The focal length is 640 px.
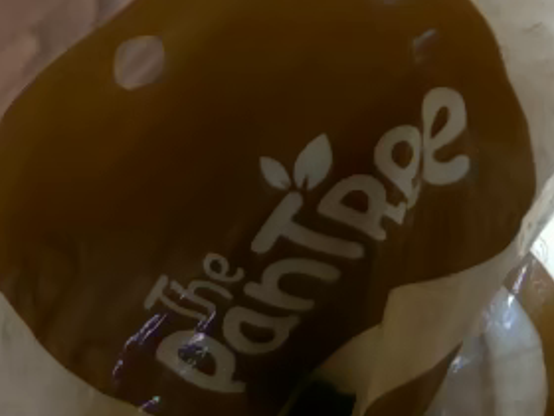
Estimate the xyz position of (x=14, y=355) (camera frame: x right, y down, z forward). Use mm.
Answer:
(-34, 19, 89)

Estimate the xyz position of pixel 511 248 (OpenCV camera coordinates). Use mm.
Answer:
(23, 4, 60)

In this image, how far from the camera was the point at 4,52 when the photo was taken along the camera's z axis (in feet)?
0.989

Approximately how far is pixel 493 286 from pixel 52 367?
0.058 m

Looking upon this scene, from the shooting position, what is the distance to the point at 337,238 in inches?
3.18

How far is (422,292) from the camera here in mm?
60

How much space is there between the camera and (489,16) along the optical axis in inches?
3.19

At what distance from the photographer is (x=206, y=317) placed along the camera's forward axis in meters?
0.083

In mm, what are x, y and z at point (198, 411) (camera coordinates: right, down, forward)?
(-9, 24, 78)

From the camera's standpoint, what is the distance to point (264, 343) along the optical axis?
0.259 ft

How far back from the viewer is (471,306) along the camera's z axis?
58 millimetres

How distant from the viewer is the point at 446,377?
61 mm

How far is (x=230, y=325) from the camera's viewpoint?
0.081m
